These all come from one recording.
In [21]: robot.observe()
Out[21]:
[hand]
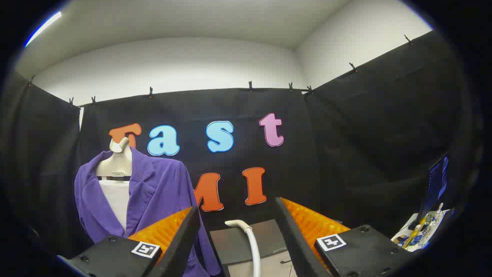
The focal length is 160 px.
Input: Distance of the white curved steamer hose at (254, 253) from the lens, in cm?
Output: 43.0
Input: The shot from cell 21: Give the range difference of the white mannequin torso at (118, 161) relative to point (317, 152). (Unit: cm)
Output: -103.3
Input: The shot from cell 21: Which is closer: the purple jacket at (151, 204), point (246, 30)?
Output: purple jacket at (151, 204)
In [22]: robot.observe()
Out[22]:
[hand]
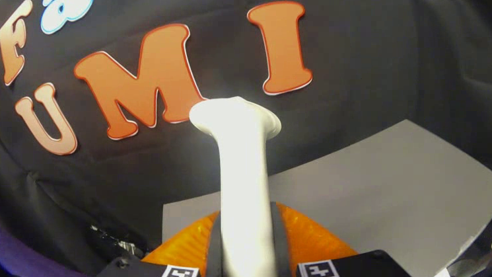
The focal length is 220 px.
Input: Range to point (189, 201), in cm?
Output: 35.5
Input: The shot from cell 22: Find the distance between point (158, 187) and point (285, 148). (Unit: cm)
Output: 53.7
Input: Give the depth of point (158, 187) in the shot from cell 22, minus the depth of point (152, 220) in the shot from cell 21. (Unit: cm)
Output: 46.0
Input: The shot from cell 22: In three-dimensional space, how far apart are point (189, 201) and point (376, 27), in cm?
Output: 84.3
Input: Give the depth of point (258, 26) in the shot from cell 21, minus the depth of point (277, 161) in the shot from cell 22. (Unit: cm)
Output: 73.4
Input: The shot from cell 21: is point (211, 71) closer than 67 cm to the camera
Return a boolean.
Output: false
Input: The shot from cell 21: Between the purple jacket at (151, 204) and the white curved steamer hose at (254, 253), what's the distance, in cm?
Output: 39.0
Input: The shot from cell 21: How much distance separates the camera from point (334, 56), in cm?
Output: 140.6
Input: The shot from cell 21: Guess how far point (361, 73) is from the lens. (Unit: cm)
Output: 98.8
